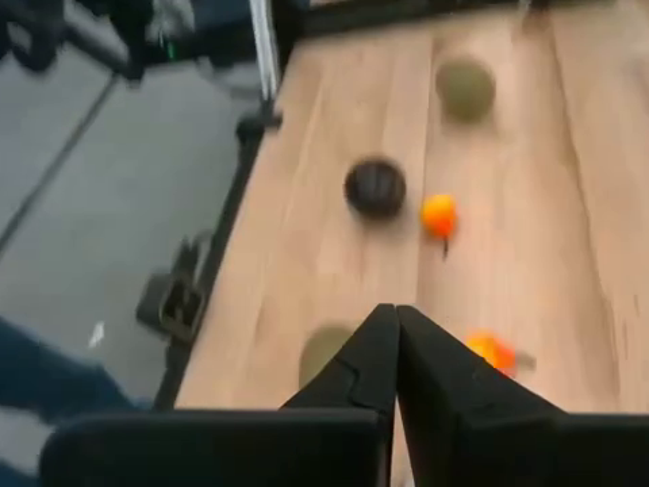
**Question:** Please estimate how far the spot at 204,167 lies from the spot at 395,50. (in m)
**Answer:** Around 0.281 metres.

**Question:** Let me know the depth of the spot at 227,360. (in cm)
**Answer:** Around 38.0 centimetres.

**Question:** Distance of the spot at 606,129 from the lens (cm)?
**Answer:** Around 38.3 centimetres.

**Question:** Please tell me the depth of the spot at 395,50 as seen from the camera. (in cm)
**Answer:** Around 55.3 centimetres.

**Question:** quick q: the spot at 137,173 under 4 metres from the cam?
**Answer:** Yep.

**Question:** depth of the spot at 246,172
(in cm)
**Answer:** Around 51.1 centimetres.

